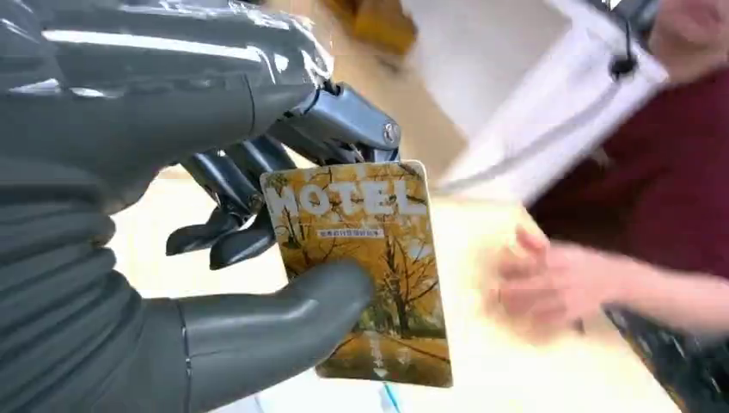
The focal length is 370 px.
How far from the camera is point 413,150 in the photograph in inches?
20.86

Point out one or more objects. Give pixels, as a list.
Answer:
- yellow card (361, 268)
